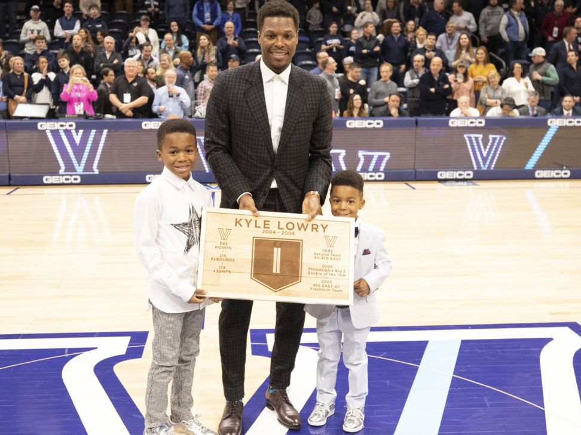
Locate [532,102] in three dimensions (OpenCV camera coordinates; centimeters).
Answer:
(430, -204, 1322)

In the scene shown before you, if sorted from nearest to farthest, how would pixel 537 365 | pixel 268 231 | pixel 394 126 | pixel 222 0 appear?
1. pixel 268 231
2. pixel 537 365
3. pixel 394 126
4. pixel 222 0

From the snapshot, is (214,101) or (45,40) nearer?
(214,101)

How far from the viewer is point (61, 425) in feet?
13.1

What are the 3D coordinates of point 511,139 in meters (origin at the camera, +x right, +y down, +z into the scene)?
(3.66, -1.30, 12.33)

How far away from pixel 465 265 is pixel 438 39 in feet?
30.3

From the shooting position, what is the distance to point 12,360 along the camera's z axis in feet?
16.1

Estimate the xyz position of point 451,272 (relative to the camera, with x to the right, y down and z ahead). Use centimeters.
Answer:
(152, 52, 703)

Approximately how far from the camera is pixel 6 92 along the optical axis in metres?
13.0

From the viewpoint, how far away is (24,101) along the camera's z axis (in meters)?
13.0

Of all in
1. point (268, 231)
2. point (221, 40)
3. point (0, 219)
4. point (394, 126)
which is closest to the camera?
point (268, 231)

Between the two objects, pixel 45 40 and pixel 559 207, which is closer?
pixel 559 207

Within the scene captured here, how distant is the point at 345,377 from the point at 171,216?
171 cm

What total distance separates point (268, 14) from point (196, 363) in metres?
2.47

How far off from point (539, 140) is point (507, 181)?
2.87ft

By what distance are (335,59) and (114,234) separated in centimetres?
793

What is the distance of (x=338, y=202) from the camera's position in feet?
12.2

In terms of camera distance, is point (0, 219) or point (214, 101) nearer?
point (214, 101)

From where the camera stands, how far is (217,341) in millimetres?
5360

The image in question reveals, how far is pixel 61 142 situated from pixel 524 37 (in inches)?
394

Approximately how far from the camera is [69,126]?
1169 centimetres

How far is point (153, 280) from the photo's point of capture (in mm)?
3613

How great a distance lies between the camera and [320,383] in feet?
13.2
